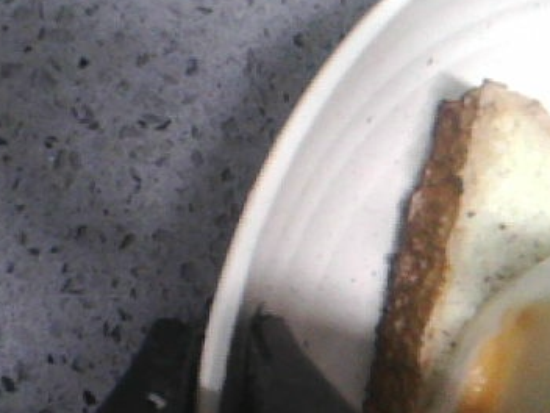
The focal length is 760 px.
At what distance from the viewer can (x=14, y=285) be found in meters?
0.119

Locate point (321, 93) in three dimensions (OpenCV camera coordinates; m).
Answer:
(0.006, -0.016, 0.109)

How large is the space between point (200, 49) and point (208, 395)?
6.0 cm

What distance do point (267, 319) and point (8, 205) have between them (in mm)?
45

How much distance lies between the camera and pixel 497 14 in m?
0.145

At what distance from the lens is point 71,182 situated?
12.3 cm

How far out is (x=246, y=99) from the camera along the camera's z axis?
0.441ft

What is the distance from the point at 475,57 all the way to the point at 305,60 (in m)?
0.033

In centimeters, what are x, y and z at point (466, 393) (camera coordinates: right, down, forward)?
(2.9, 2.9, 12.1)

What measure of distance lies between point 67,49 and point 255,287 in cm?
4.9

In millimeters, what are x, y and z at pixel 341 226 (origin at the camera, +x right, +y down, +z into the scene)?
(12, 3, 137)

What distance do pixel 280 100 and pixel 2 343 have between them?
6.2cm

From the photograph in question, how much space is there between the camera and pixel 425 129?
14.4cm

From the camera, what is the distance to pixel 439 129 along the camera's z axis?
14.1 centimetres

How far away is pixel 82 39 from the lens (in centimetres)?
12.3

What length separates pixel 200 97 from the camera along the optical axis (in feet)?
0.430

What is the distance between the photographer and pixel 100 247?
4.90 inches

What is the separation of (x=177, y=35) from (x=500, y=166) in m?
0.059
